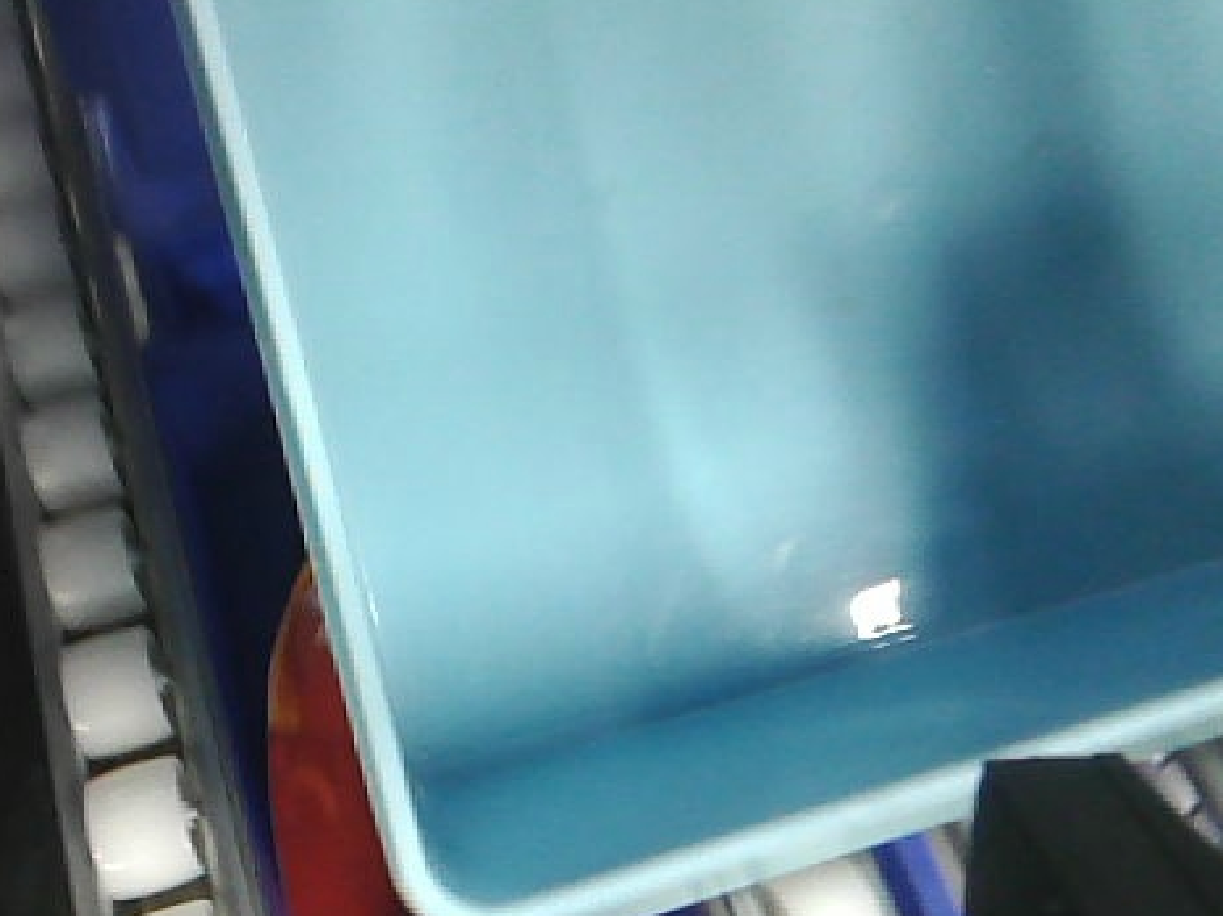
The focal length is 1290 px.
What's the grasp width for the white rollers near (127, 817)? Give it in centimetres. Approximately 2.4 centimetres.
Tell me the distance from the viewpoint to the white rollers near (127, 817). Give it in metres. Approximately 0.309 metres.
